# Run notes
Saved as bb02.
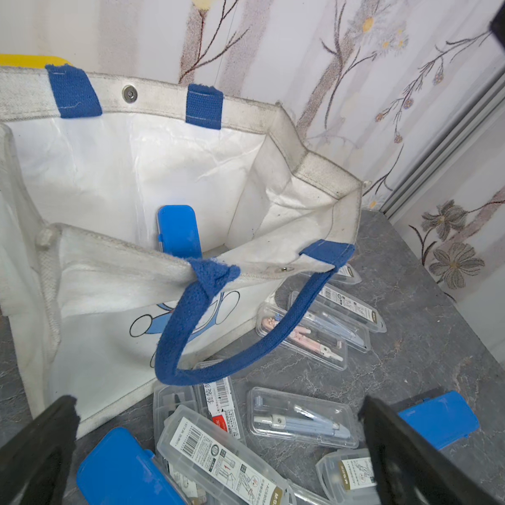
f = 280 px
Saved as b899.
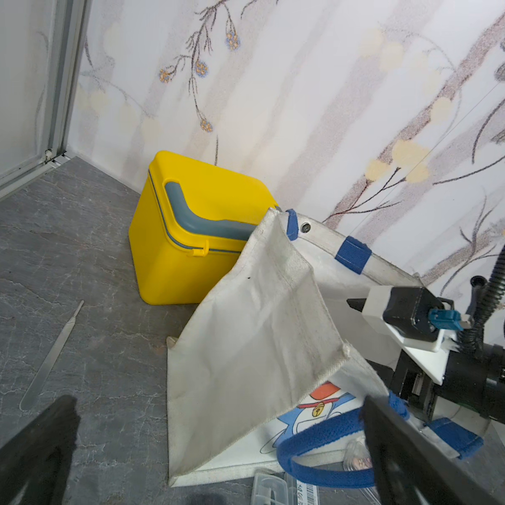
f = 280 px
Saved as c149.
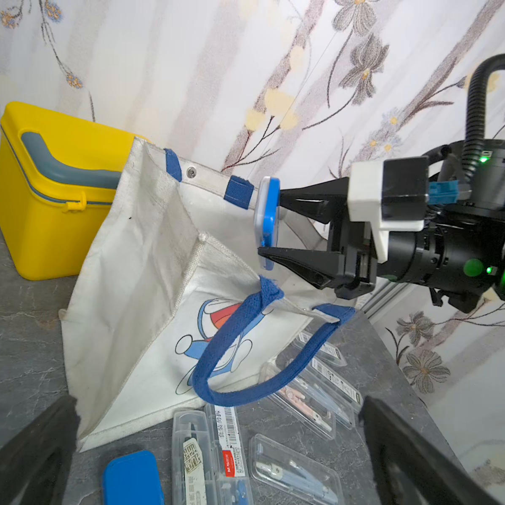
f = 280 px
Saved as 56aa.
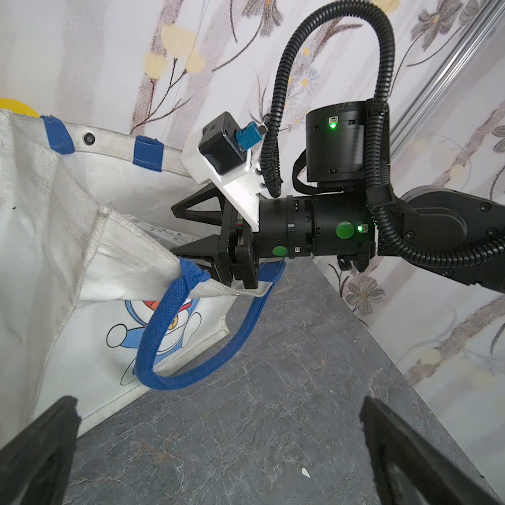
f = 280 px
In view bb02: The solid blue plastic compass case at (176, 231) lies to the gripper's left.
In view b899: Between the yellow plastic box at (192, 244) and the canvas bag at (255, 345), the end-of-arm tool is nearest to the canvas bag.
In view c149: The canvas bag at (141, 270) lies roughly 15.4 centimetres from the fingertips.
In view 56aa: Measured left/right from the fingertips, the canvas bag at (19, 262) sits 16.5 centimetres to the left.
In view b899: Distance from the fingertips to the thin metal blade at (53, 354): 27.5 centimetres.
